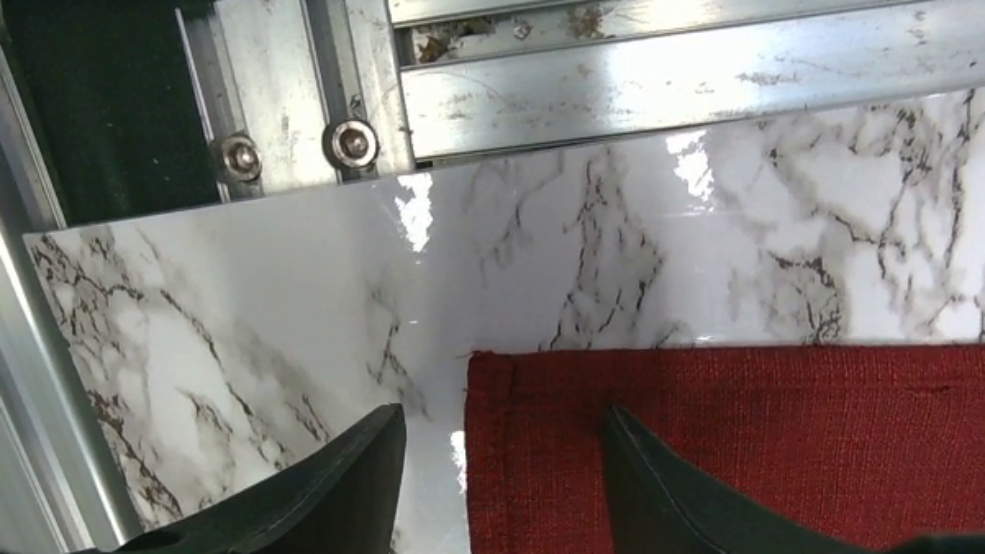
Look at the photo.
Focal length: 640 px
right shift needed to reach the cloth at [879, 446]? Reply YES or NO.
YES
